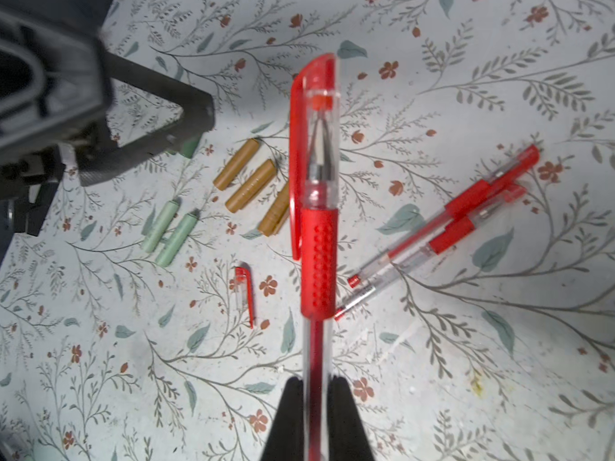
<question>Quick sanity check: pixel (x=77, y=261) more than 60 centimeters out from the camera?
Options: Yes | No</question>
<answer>No</answer>
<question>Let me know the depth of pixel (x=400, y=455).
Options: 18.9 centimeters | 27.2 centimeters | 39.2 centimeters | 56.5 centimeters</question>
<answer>18.9 centimeters</answer>
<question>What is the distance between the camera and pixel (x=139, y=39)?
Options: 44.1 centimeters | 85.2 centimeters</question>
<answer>44.1 centimeters</answer>
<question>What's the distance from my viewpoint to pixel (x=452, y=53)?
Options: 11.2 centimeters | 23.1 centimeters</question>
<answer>23.1 centimeters</answer>
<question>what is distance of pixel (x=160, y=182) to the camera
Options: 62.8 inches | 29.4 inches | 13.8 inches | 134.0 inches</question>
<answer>13.8 inches</answer>
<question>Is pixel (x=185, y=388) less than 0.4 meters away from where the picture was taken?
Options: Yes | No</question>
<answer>Yes</answer>
